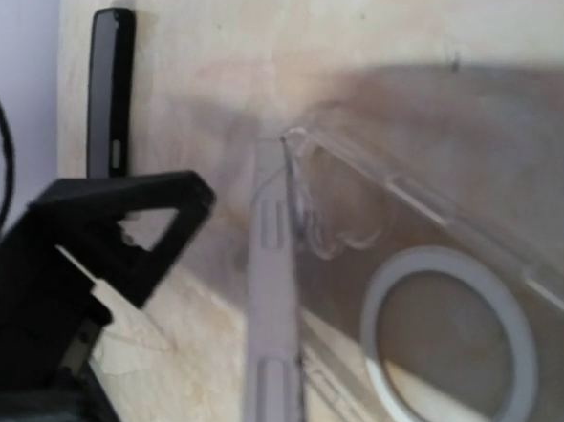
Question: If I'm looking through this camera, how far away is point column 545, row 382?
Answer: That's 97 millimetres.

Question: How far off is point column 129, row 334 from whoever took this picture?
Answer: 356 millimetres, roughly.

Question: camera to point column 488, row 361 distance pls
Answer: Looks like 109 millimetres.

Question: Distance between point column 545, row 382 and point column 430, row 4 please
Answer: It comes to 94 millimetres.

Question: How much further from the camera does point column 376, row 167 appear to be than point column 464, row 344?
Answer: By about 21 millimetres.

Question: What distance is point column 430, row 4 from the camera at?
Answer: About 116 millimetres.

